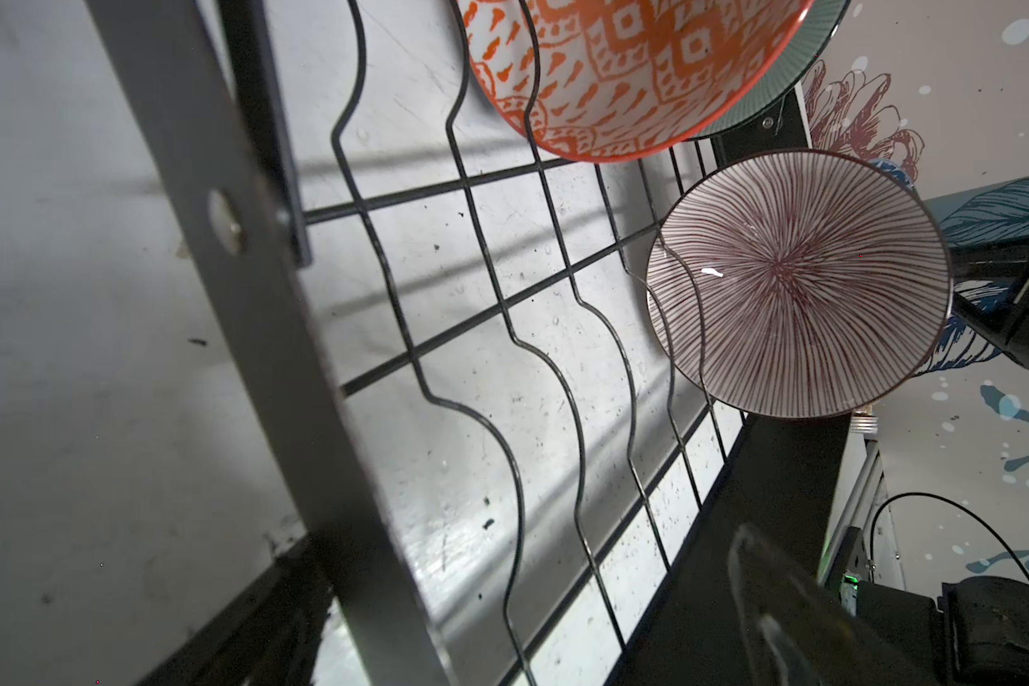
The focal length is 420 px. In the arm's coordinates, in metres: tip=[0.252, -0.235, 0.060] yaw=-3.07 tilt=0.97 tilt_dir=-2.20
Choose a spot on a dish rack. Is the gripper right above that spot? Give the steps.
Dish rack: pixel (562, 558)
Spot straight below the gripper: (417, 512)
Error right in the image ≈ 0.063 m
Error up in the image ≈ -0.026 m
Image right, in the arm's axes = (cos(yaw), sin(yaw)) = (cos(-3.07), sin(-3.07)) = (-0.997, -0.072)
Image up, in the arm's axes = (-sin(yaw), cos(yaw)) = (0.072, -0.997)
Move = error right · image right + error up · image up = 0.063 · (-0.997, -0.072) + (-0.026) · (0.072, -0.997) = (-0.065, 0.021) m
Target = tip + move = (0.252, -0.235) + (-0.065, 0.021) = (0.187, -0.214) m
Length of the move = √((-0.065)² + 0.021²) = 0.068 m
Lined up (within 0.02 m)? 0.068 ≥ 0.02, so no
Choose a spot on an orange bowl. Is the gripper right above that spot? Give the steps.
Orange bowl: pixel (667, 21)
Spot straight below the gripper: (417, 512)
Error right in the image ≈ 0.059 m
Error up in the image ≈ 0.160 m
Image right, in the arm's axes = (cos(yaw), sin(yaw)) = (cos(-3.07), sin(-3.07)) = (-0.997, -0.072)
Image up, in the arm's axes = (-sin(yaw), cos(yaw)) = (0.072, -0.997)
Move = error right · image right + error up · image up = 0.059 · (-0.997, -0.072) + 0.160 · (0.072, -0.997) = (-0.047, -0.164) m
Target = tip + move = (0.252, -0.235) + (-0.047, -0.164) = (0.205, -0.399) m
Length of the move = √((-0.047)² + (-0.164)²) = 0.171 m
Lined up (within 0.02 m)? 0.171 ≥ 0.02, so no
